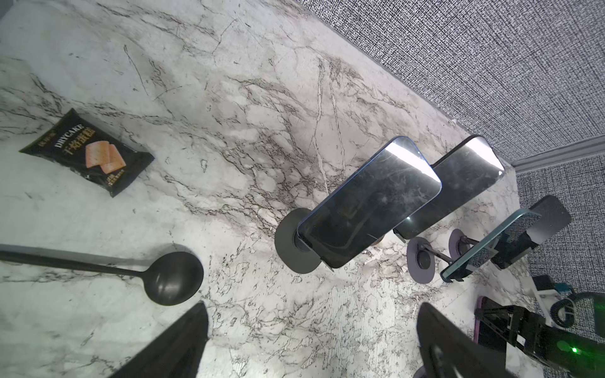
How far is the black spoon from me, looking through this camera in centimeters? Round it. Number only. 21
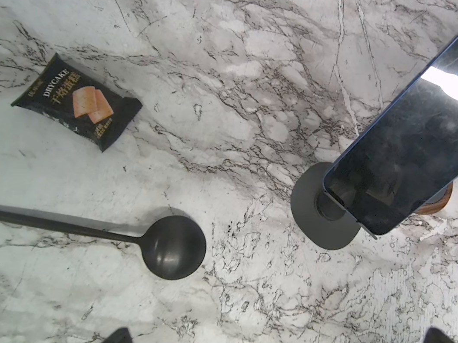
How far is the snack packet from me, looking through this camera in centimeters? Round it. Number only. 23
